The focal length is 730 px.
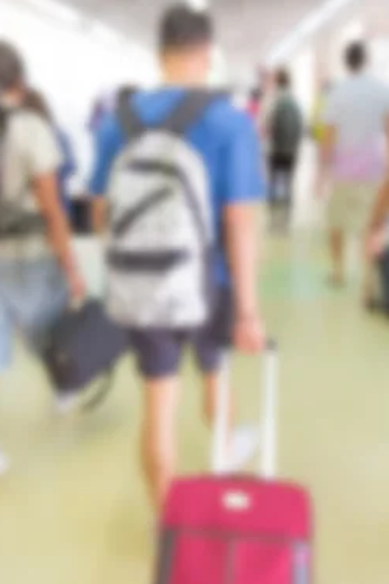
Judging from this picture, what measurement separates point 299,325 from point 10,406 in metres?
1.72

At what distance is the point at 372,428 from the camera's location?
2.79 meters

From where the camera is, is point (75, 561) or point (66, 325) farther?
point (66, 325)

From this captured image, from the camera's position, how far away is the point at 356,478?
7.87 ft

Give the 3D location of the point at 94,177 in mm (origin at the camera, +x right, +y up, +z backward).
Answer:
(-251, 288, -1848)

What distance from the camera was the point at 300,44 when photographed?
1810 centimetres

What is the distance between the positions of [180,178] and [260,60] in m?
22.8

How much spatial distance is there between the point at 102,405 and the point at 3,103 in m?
1.36

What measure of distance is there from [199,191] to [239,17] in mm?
12047

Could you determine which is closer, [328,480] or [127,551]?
[127,551]

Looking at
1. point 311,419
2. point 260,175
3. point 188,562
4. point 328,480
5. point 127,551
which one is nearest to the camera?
point 188,562

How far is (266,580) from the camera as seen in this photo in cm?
129

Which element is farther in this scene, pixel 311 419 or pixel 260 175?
pixel 311 419

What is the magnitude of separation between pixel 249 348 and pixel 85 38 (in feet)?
40.0

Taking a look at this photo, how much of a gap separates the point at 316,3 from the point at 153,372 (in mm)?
10388

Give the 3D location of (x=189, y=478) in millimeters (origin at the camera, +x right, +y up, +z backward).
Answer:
(-9, -369, -1440)

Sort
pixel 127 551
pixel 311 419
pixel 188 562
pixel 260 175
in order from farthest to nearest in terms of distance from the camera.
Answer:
pixel 311 419 → pixel 127 551 → pixel 260 175 → pixel 188 562

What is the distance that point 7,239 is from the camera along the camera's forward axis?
7.36 feet

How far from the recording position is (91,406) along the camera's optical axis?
3.02 m

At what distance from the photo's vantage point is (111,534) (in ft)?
6.86

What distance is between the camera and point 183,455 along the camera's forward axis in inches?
101

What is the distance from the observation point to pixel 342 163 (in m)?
4.30

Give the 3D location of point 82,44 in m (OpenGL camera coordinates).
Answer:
(-1.92, 4.23, -12.64)
